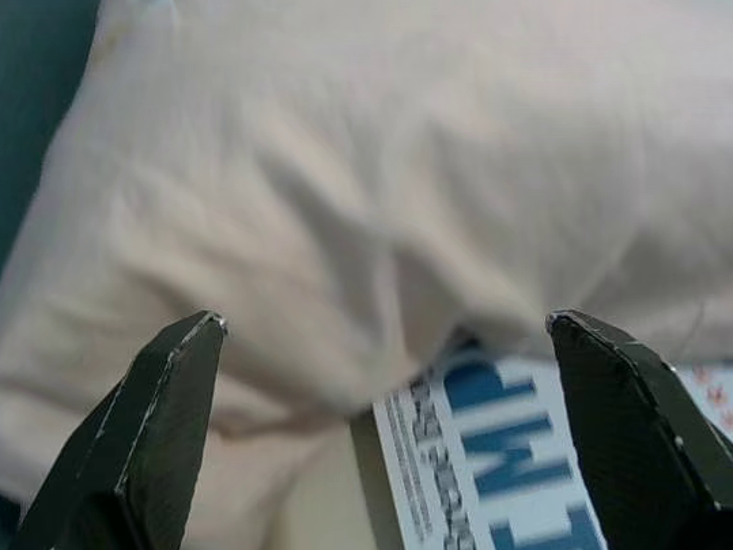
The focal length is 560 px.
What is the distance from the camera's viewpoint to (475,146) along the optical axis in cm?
19.1

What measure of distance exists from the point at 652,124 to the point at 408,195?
3.51 inches

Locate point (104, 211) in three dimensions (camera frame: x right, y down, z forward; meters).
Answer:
(-0.093, -0.023, 0.194)

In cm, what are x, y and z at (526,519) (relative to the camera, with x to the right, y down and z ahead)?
(6.7, 10.1, 23.2)

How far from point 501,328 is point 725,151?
0.099 metres

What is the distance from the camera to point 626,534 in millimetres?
81

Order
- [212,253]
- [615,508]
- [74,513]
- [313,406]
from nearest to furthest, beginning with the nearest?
[74,513] → [615,508] → [212,253] → [313,406]

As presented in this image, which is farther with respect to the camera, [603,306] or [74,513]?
[603,306]

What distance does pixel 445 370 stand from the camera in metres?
0.269

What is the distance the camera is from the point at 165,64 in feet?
0.794

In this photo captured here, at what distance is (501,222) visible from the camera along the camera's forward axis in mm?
196

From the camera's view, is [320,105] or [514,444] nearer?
[320,105]

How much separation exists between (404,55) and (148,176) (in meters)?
0.105

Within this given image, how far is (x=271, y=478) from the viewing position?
0.786 ft

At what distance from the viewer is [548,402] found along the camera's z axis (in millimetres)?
253

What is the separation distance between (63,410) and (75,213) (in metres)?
0.071

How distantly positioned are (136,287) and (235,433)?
7.6cm

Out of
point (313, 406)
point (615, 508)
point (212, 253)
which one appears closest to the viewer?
point (615, 508)

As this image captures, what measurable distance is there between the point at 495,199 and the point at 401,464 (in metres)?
0.129

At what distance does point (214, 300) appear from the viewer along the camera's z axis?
0.613ft

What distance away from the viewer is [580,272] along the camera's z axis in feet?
0.675

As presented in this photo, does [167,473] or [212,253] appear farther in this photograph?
[212,253]

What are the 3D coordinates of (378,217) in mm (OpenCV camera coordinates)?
(4, -20, 191)
